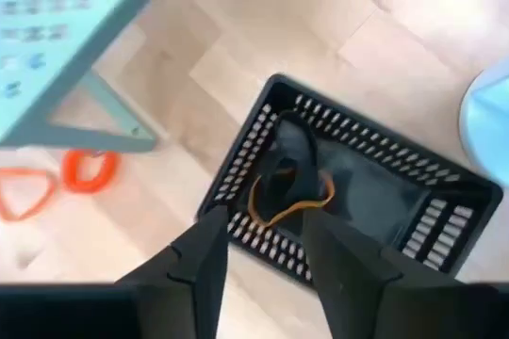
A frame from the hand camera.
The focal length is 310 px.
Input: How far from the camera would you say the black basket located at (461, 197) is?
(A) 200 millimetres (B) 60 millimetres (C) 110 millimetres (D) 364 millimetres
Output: A
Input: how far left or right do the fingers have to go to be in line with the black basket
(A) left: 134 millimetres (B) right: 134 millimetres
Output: B
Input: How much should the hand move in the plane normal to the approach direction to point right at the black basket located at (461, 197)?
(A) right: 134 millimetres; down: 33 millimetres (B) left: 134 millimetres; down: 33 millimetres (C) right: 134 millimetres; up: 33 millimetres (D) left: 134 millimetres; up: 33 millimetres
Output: A
